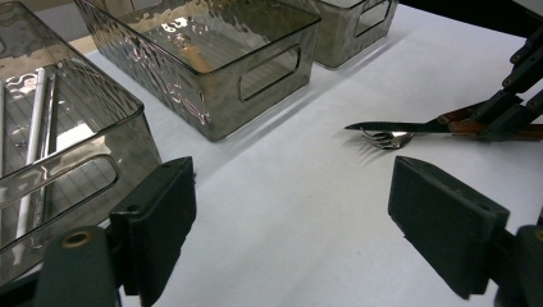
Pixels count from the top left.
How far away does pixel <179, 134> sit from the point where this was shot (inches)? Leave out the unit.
10.8

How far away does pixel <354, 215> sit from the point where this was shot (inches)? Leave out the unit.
8.6

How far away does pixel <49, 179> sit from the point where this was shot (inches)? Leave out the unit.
6.2

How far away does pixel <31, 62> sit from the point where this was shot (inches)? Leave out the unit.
13.0

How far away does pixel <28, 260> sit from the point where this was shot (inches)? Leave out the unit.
7.0

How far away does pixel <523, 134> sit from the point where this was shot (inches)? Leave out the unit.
10.3

